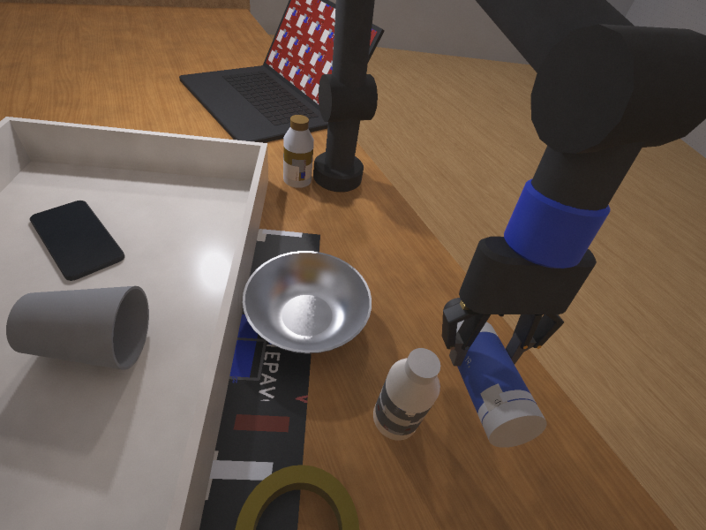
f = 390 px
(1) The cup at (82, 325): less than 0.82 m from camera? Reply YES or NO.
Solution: YES
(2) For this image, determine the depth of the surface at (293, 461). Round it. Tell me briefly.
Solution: Depth: 0.39 m.
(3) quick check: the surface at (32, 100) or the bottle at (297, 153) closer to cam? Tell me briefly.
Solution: That would be the bottle at (297, 153).
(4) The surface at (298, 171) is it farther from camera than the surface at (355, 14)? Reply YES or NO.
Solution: YES
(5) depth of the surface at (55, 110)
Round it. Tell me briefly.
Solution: The surface at (55, 110) sits about 0.77 m away.
